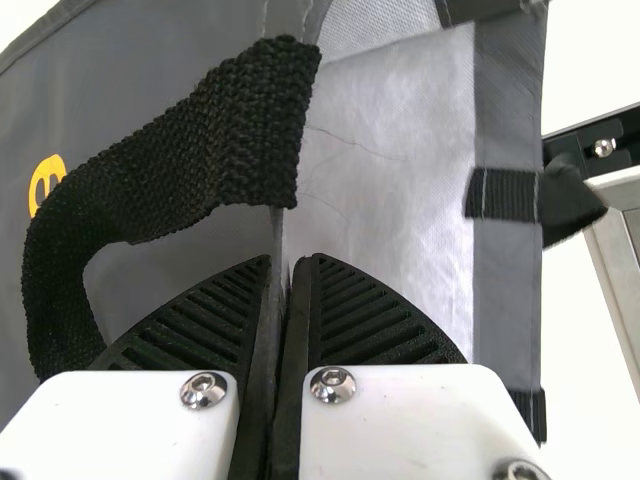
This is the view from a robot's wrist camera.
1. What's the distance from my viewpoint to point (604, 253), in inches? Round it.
17 inches.
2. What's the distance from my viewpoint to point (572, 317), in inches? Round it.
19 inches.
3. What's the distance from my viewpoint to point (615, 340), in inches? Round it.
18 inches.
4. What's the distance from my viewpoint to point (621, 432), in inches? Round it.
20 inches.
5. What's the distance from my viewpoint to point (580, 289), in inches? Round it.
18 inches.
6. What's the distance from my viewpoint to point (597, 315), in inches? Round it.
18 inches.
